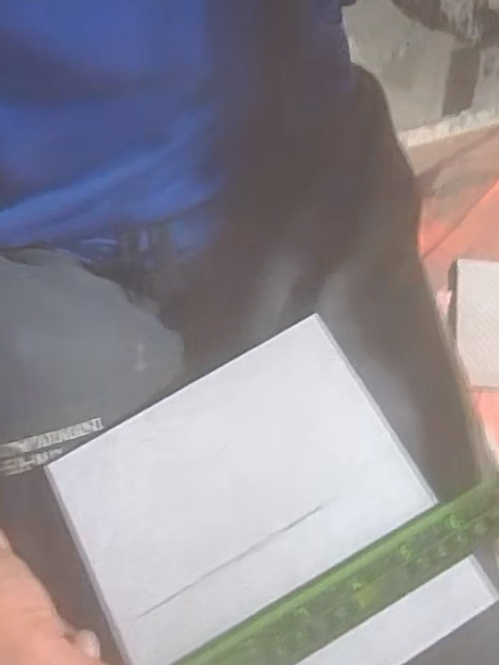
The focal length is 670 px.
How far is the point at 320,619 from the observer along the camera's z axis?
293mm

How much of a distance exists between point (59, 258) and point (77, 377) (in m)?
0.083

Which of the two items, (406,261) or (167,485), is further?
(406,261)

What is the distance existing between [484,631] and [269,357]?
0.160 metres

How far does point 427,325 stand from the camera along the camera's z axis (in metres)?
0.370

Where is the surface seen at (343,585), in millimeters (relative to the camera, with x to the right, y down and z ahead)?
(41, 108, 297)

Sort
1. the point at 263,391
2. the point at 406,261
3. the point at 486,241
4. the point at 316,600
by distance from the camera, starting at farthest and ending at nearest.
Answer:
the point at 486,241 > the point at 406,261 > the point at 263,391 > the point at 316,600

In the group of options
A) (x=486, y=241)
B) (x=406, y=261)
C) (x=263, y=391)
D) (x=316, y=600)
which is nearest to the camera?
(x=316, y=600)

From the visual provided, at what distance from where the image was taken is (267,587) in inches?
11.80

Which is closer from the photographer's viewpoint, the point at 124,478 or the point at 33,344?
the point at 124,478

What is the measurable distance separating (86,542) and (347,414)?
0.435ft

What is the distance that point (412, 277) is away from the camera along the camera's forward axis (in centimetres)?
38.1

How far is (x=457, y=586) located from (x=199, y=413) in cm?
13.6

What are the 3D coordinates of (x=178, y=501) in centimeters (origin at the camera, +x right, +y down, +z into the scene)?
(-3.2, 7.6, 31.5)

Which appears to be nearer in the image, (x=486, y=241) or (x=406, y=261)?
(x=406, y=261)

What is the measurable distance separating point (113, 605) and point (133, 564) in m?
0.018

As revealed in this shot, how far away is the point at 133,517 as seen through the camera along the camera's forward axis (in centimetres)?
31.4

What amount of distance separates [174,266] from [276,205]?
0.234ft

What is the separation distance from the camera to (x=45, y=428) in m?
0.340

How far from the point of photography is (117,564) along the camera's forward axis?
309 mm

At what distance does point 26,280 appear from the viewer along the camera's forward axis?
0.382m

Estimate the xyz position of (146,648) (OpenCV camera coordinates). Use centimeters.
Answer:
(-4.4, 13.2, 29.6)

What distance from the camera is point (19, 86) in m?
0.277
